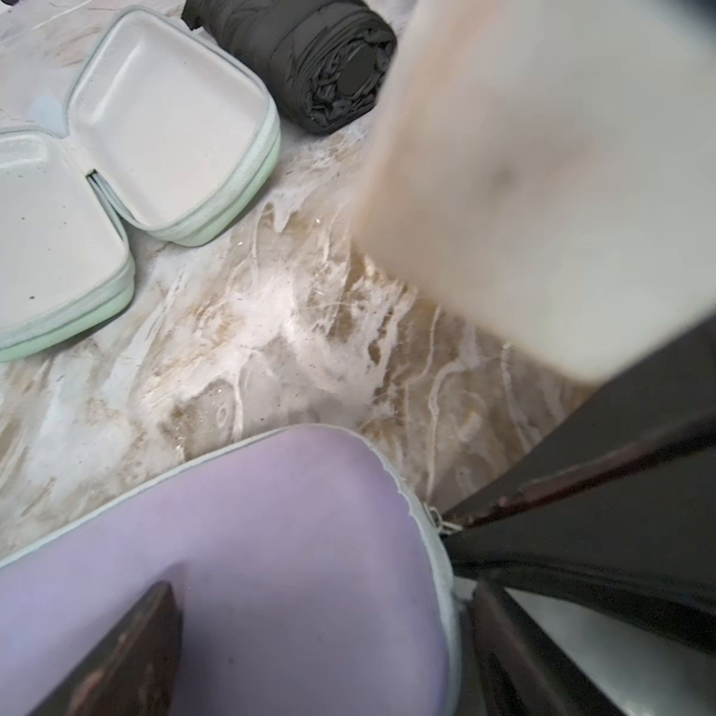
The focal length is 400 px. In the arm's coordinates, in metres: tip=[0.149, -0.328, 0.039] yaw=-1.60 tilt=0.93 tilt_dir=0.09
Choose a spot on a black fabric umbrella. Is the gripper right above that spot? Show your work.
Black fabric umbrella: at (316, 48)
Where the gripper would land: (327, 599)
Gap right in the image ≈ -0.003 m
Gap up in the image ≈ 0.208 m
Image right, in the arm's axes = (cos(yaw), sin(yaw)) = (cos(-1.60), sin(-1.60)) = (-0.029, -1.000)
Image up, in the arm's axes = (-sin(yaw), cos(yaw)) = (1.000, -0.029)
Move = gap right × image right + gap up × image up = -0.003 × (-0.029, -1.000) + 0.208 × (1.000, -0.029) = (0.208, -0.003) m
Goal = tip + move = (0.149, -0.328) + (0.208, -0.003) = (0.357, -0.331) m
Distance to move = √(0.208² + (-0.003)²) = 0.208 m
Lined up (within 0.02 m)? 0.208 ≥ 0.02, so no
